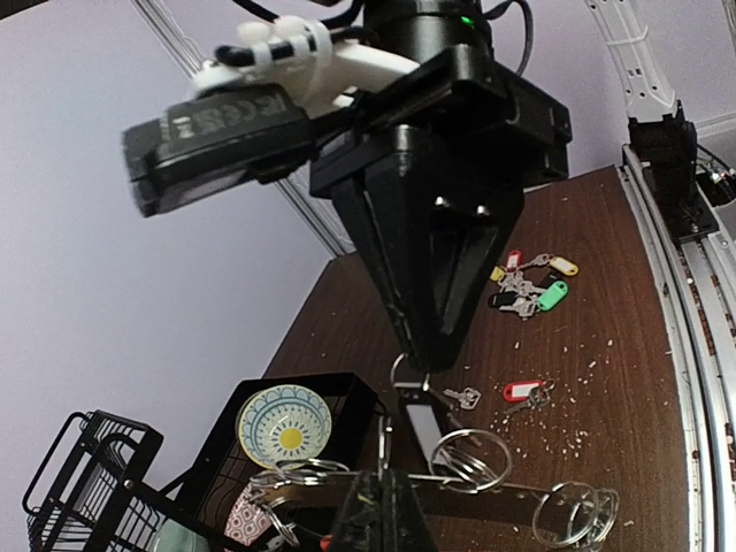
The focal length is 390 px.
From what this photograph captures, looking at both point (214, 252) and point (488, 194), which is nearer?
point (488, 194)

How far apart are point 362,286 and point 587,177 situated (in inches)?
19.25

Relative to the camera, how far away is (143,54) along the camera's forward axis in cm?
65.3

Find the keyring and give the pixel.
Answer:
(472, 455)

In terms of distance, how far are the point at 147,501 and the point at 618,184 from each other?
744mm

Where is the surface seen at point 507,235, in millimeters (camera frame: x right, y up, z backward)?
(51, 21, -149)

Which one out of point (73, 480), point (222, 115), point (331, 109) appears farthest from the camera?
point (73, 480)

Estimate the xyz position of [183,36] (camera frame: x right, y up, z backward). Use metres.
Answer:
(-0.458, 0.586, -0.694)

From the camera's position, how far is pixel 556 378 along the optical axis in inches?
15.04

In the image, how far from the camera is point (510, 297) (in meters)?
0.510

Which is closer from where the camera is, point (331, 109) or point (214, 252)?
point (331, 109)

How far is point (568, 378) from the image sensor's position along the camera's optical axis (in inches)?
14.68

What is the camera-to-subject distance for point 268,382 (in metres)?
0.584

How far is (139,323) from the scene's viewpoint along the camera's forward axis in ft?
1.912

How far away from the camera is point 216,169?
91 millimetres

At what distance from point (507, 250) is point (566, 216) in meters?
0.114

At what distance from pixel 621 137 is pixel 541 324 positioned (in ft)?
1.366

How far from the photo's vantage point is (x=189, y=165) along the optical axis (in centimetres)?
8.5
